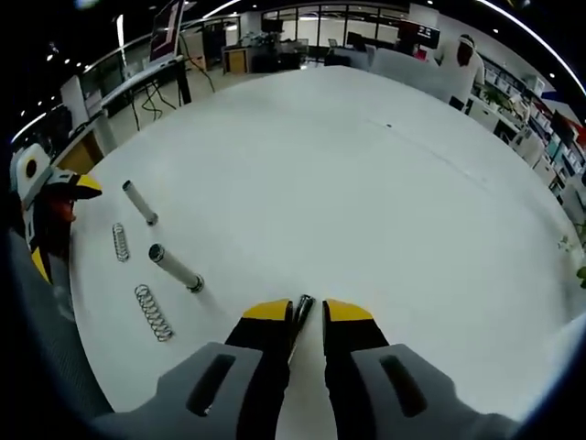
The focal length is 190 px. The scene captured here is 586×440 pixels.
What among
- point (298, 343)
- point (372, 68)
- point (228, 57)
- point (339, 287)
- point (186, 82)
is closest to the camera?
point (298, 343)

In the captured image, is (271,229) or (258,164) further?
(258,164)

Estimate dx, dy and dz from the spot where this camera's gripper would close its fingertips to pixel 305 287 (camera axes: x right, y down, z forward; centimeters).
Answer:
(0.0, -0.8, 1.6)

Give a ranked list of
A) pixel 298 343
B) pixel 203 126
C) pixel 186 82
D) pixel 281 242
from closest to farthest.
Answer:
1. pixel 298 343
2. pixel 281 242
3. pixel 203 126
4. pixel 186 82

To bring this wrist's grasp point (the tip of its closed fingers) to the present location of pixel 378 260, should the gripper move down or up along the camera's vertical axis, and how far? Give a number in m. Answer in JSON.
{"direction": "up", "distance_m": 0.024}

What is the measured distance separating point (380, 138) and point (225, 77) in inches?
177.08

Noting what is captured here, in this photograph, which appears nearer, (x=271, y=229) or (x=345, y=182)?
(x=271, y=229)

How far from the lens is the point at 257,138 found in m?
0.274

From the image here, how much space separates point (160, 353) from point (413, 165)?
36.8 cm

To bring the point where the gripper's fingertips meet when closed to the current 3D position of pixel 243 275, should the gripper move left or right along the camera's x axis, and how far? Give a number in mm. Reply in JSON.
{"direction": "left", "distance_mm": 50}

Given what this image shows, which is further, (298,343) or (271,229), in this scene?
(271,229)

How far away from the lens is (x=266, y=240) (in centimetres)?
16.7

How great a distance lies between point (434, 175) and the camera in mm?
234

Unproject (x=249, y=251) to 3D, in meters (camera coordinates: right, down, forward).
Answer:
(-0.043, 0.029, 0.160)

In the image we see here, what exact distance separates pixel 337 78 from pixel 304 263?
2.285ft

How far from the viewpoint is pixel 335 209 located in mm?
189

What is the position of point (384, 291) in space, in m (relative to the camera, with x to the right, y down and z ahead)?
(0.067, 0.060, 0.137)

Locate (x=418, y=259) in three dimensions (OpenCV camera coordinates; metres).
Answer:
(0.111, 0.040, 0.153)

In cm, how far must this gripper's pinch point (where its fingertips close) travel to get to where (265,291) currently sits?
3.4

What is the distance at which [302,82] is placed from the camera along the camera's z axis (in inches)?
19.78

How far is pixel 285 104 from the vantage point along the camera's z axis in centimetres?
36.9

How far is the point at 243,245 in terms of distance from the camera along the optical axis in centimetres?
16.3

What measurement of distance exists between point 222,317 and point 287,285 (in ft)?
0.189

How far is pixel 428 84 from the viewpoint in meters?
0.658

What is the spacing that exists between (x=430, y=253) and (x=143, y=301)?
0.909 feet

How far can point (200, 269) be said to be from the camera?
0.482ft

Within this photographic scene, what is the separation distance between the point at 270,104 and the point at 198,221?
31.5 cm
